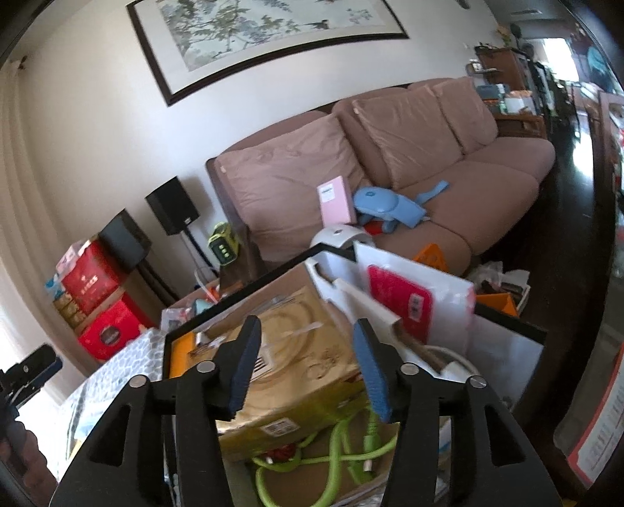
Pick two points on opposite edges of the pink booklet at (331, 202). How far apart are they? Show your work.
Real span ≈ 11.8 cm
Endpoints: (319, 204), (352, 199)
Span in the image = √((352 - 319)² + (204 - 199)²) = 33 px
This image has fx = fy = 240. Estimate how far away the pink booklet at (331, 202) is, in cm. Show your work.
Depth = focal length × real span / span in the image = 240 × 11.8 / 33 = 85.8 cm
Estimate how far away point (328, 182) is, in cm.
82.7
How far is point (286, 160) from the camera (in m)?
0.885
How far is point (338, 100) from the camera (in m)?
1.112
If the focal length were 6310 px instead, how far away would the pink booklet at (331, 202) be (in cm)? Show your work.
Depth = focal length × real span / span in the image = 6310 × 11.8 / 33 = 2256.3 cm
